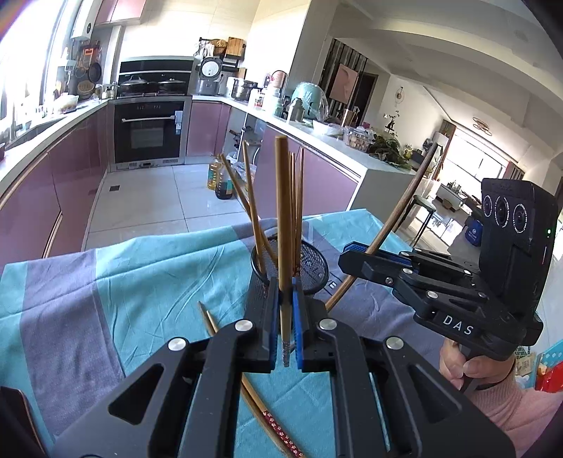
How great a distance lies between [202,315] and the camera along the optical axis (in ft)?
0.802

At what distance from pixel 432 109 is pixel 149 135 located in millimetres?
6637

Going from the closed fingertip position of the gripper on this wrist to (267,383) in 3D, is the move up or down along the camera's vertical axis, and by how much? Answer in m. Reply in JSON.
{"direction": "down", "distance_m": 0.138}

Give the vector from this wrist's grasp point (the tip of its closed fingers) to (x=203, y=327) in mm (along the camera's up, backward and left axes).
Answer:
(-87, -102, 97)

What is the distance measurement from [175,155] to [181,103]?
575 millimetres

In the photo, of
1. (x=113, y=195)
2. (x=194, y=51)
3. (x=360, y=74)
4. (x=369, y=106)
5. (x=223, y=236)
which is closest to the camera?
(x=223, y=236)

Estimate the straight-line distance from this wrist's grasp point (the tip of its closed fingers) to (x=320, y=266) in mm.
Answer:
120

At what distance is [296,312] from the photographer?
87 millimetres

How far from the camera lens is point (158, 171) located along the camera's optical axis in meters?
1.921

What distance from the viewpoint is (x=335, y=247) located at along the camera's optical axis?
1.414 ft

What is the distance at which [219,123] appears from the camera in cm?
205.7

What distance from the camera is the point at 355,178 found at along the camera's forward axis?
791mm

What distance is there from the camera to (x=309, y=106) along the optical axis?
1492mm

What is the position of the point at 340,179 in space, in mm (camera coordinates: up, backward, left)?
(199, -857, -233)

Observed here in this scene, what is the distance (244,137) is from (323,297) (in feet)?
5.321

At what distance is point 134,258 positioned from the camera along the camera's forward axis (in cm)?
26.1

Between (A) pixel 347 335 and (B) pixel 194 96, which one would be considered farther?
(B) pixel 194 96

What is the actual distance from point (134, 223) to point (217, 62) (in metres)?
1.962

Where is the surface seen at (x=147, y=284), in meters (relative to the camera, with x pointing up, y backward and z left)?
(-0.076, -0.243, 0.184)

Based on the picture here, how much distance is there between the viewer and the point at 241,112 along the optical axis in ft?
5.365

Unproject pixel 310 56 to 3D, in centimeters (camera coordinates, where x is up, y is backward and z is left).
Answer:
(147.4, -142.3, -22.7)

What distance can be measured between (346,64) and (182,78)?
9.069 ft

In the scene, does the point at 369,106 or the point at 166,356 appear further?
the point at 369,106

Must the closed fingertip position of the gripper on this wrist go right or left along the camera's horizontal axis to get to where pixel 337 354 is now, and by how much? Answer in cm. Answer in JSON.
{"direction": "right", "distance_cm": 1.8}

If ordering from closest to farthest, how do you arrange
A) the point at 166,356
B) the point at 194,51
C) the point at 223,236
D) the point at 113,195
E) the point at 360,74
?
the point at 166,356, the point at 223,236, the point at 113,195, the point at 194,51, the point at 360,74

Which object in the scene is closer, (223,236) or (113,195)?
(223,236)

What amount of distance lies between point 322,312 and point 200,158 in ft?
8.101
